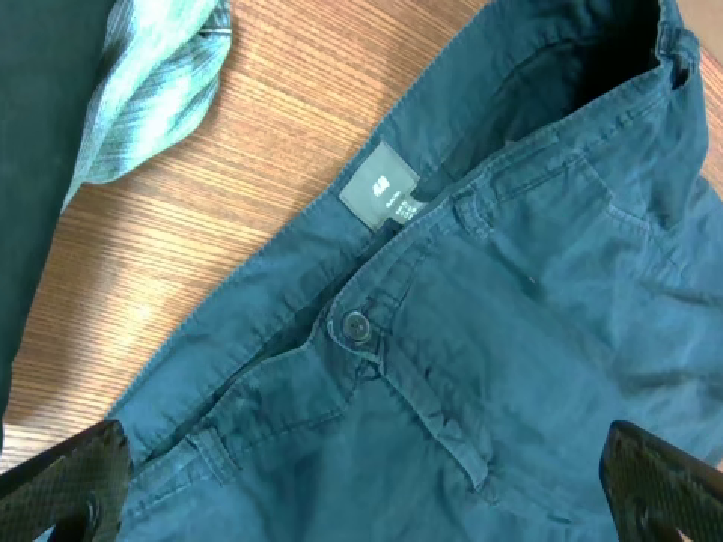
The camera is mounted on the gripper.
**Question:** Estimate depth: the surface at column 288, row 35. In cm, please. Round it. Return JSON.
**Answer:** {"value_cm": 24}

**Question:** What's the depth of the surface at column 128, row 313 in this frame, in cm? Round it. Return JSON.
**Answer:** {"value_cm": 23}

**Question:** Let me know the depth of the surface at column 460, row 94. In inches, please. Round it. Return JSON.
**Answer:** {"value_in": 10}

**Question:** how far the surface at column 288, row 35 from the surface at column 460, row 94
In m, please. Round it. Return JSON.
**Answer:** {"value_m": 0.10}

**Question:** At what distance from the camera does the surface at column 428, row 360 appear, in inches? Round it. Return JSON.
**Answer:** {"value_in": 10}

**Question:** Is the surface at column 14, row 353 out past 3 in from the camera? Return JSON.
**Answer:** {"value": true}

